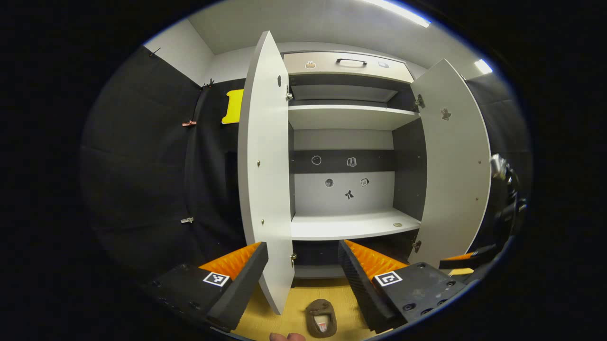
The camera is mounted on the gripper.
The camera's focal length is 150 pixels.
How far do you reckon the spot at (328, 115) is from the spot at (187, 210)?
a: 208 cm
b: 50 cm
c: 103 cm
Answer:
c
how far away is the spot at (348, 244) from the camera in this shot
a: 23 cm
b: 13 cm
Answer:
b
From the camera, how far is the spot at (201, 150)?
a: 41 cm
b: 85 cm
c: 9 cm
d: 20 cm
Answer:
b
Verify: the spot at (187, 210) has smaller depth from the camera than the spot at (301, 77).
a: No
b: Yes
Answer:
a
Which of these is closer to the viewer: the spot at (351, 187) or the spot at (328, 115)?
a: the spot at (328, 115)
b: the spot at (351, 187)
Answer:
a
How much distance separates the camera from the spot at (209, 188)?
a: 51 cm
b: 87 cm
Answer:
b
